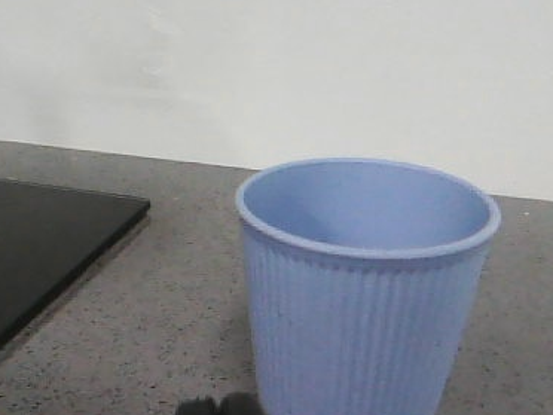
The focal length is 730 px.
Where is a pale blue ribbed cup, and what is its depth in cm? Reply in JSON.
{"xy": [366, 250], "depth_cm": 20.1}
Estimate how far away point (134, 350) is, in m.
0.349
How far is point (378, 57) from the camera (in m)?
0.521
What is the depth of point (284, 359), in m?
0.232
